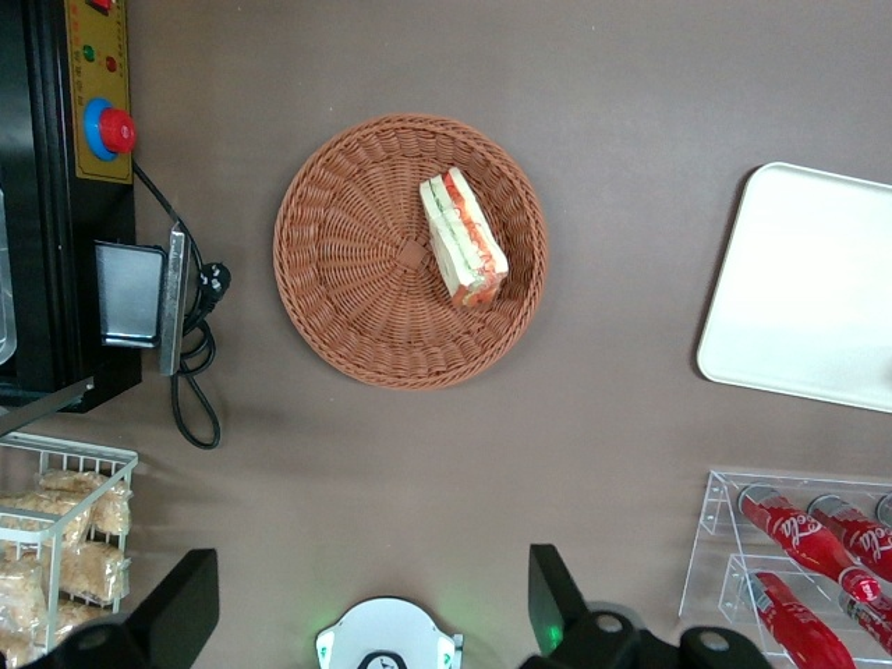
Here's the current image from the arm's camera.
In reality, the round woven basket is 292 mm wide.
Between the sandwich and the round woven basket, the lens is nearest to the sandwich.
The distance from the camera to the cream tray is 649 mm.
